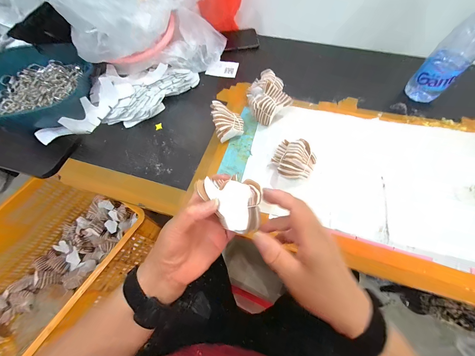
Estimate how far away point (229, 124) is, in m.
0.396
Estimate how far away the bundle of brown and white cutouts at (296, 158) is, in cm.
38.9
